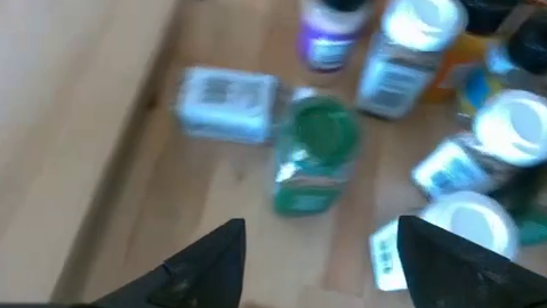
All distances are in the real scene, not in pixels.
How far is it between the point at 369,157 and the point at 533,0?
27.7 centimetres

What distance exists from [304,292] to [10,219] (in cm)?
20.1

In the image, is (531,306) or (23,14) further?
(23,14)

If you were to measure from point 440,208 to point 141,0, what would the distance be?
0.278m

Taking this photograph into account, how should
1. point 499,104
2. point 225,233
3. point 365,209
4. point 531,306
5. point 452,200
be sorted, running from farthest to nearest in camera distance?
point 365,209
point 499,104
point 452,200
point 225,233
point 531,306

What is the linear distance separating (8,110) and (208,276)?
266 mm

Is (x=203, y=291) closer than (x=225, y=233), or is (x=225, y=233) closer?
(x=203, y=291)

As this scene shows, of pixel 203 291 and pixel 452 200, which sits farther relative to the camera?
pixel 452 200

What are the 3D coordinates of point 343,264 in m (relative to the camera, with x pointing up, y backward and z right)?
(-0.084, -0.278, 0.053)

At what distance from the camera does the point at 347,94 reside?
34.2 centimetres

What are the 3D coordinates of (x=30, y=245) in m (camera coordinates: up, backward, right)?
(-0.057, -0.229, -0.150)

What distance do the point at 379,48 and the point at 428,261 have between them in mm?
215

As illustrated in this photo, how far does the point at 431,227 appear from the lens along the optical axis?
9.2 cm

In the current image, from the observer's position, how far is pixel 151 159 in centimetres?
30.5

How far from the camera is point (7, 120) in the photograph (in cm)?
26.2

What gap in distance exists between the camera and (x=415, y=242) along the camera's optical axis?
0.091m

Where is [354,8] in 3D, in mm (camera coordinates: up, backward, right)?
(102, -261, 57)

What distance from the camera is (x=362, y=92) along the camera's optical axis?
1.027 feet

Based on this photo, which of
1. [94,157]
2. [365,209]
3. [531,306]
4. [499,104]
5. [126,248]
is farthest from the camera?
[365,209]

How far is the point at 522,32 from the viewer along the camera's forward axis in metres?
0.252

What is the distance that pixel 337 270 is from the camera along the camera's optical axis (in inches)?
10.86

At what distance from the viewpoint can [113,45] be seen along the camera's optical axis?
291mm

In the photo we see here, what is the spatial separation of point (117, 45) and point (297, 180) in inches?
7.26
